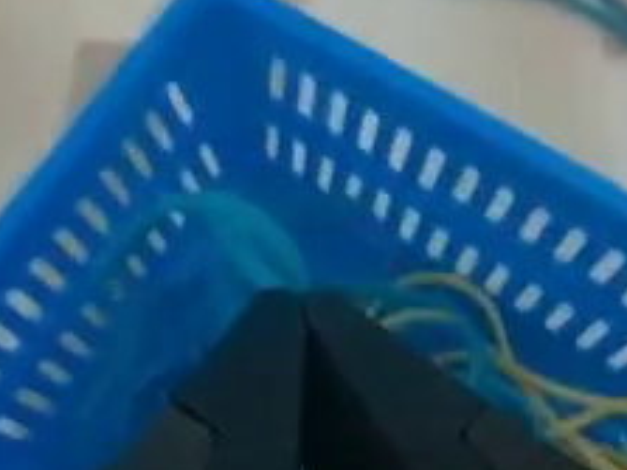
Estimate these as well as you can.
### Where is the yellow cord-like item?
It is inside the blue basket.

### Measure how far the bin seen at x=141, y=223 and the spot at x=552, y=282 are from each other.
roughly 8.2 cm

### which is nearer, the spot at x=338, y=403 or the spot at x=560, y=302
the spot at x=338, y=403

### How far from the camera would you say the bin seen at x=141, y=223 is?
roughly 18.9 cm

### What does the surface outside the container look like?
A pale, beige surface

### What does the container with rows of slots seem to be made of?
Blue plastic

